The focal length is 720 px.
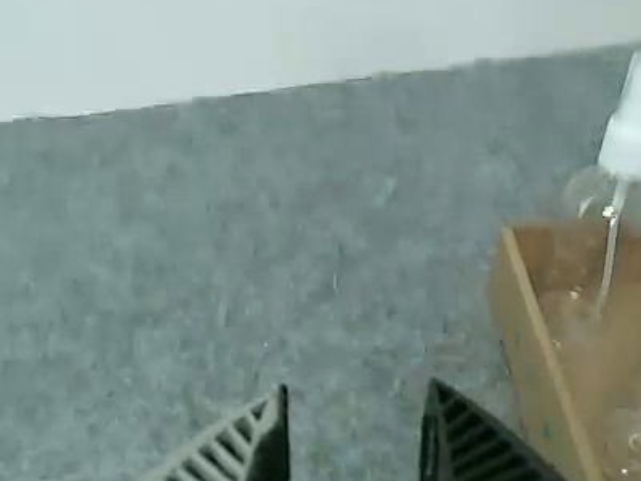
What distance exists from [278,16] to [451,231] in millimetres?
186

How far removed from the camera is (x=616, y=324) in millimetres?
315

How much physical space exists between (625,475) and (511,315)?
77 millimetres

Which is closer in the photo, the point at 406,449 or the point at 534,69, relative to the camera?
the point at 406,449

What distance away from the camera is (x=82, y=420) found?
30.6 centimetres

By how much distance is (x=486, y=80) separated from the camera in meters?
0.435

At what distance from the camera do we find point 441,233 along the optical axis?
0.360 m

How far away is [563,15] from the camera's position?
0.476 m

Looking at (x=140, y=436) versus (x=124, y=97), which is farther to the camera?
(x=124, y=97)

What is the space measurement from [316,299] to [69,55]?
0.767 ft

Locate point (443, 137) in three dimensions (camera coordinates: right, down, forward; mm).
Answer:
(69, -58, 406)

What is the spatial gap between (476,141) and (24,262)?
9.60 inches

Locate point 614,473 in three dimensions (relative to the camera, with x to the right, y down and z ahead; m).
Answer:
(0.116, 0.092, 0.272)

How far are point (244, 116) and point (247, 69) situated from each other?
64 mm

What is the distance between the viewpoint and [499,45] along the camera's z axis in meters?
0.486

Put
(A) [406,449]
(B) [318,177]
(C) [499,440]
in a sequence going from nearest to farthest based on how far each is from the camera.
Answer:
(C) [499,440] < (A) [406,449] < (B) [318,177]

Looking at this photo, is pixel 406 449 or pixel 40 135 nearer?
pixel 406 449

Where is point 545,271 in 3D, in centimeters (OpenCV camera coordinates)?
(10.2, 1.4, 32.0)

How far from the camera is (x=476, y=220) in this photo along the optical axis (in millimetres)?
364

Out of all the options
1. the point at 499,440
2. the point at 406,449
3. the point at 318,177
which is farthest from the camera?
the point at 318,177

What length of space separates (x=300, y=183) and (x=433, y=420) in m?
0.277

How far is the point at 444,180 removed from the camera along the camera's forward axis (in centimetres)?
38.5

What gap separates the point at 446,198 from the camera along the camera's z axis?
1.233 ft
